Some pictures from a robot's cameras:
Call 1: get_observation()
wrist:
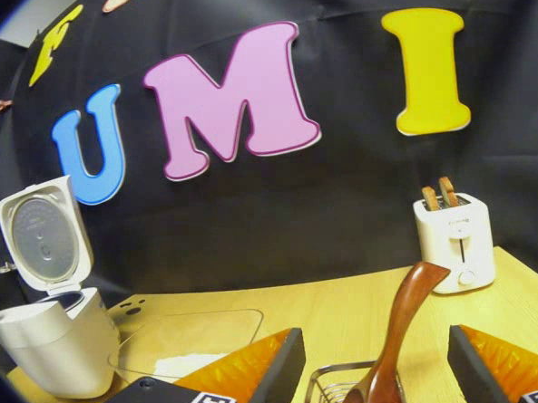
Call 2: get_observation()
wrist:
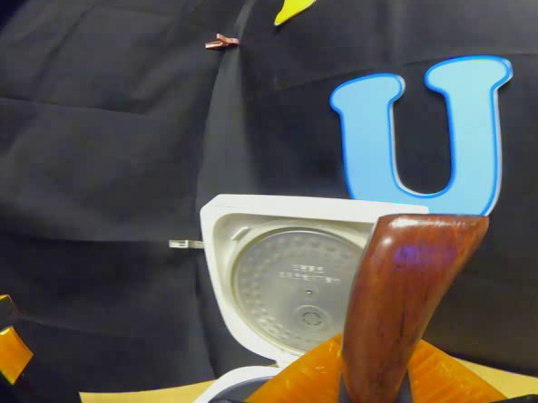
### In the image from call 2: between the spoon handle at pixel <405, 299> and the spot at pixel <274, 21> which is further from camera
spot at pixel <274, 21>

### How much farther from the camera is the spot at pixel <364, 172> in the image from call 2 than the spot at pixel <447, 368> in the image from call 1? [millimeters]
243

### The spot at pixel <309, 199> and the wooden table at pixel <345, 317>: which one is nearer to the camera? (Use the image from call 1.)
wooden table at pixel <345, 317>

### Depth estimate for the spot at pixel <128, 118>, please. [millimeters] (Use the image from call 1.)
623

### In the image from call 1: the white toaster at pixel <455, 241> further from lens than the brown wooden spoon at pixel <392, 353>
yes

